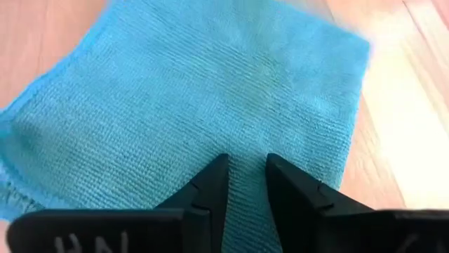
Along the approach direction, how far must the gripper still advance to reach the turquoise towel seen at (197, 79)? 33 mm
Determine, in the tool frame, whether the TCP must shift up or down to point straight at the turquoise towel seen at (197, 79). Up
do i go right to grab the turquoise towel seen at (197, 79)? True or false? False
